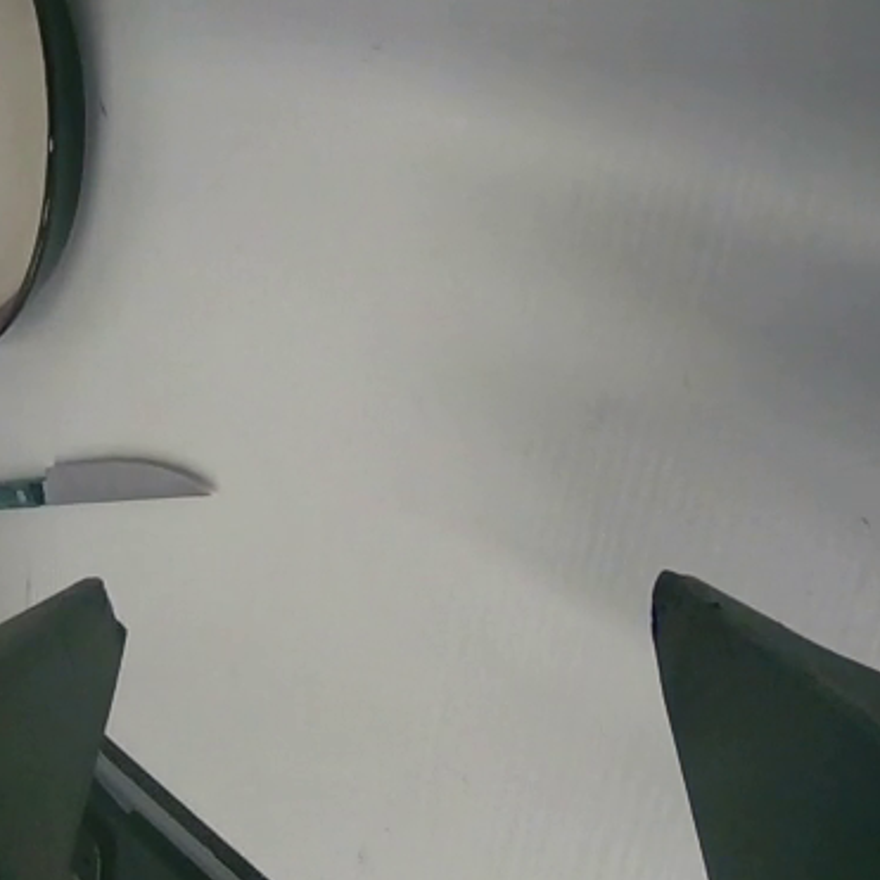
Input: Right or left — which way should the gripper go to line up with the green marbled handle near column 3, row 494? Return JSON.
Output: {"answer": "left"}
Input: In the camera image, which side of the gripper is the knife near column 107, row 477 on: left or right? Return JSON.
Output: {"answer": "left"}
Input: Determine whether a 0.3 m forward translation of the gripper leaves the fingertips short of the point level with the green marbled handle near column 3, row 494. Return JSON.
Output: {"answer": false}
